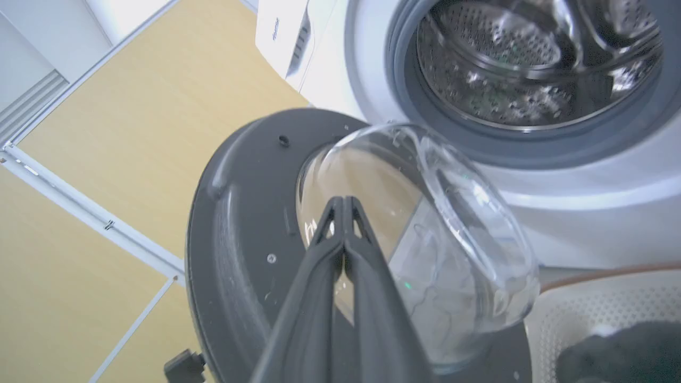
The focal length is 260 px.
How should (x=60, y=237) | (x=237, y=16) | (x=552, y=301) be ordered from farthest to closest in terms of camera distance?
(x=237, y=16) > (x=60, y=237) > (x=552, y=301)

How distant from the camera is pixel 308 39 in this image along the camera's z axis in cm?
40.2

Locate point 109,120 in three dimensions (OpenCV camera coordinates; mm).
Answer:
(-792, -237, 878)

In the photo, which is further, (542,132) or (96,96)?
(96,96)

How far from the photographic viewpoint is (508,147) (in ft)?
1.430

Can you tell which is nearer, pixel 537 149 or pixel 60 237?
pixel 537 149

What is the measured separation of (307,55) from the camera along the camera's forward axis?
430 mm

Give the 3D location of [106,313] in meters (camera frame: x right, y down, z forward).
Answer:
(-0.736, 0.393, 0.795)

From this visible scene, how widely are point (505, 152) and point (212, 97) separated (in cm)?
100.4

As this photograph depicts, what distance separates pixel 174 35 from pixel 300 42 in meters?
0.888

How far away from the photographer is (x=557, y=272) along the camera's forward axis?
0.562 m

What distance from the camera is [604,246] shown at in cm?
43.5

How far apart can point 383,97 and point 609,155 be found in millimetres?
322

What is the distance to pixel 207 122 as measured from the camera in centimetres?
98.6

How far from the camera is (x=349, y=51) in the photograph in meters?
0.399

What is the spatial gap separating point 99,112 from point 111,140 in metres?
0.110

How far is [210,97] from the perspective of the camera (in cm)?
100.4

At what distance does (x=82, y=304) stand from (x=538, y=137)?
1.251 m

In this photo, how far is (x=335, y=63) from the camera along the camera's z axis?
0.418m

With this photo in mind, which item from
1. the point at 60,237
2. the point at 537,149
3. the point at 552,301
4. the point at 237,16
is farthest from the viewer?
the point at 237,16

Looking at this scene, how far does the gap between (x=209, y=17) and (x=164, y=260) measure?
3.151 feet

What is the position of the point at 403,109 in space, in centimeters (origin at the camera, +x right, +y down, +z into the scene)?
(11.0, -13.8, 45.3)

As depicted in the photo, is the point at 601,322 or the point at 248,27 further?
the point at 248,27
